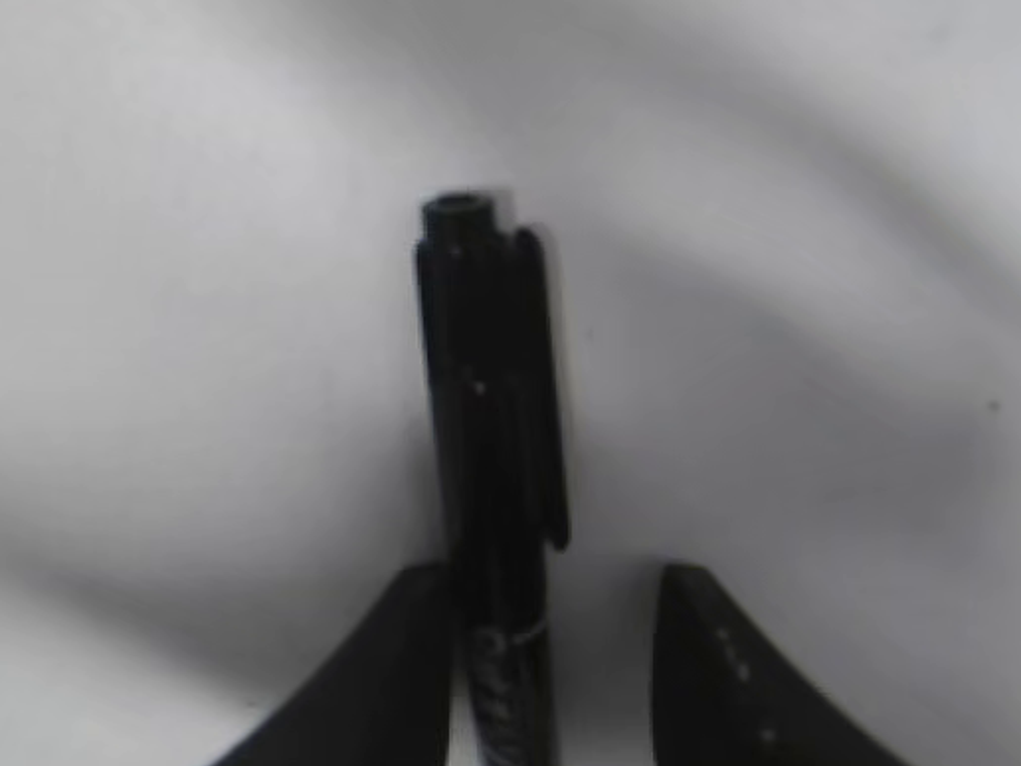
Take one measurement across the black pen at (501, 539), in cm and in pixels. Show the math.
Physical size ≈ 1.5 cm
Opposite edges: (448, 545), (569, 533)
Apparent size = sqrt((569 - 448)^2 + (545 - 533)^2) = 122 px
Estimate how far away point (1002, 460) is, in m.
0.12
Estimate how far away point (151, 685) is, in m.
0.12
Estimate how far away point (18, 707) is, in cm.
12.1
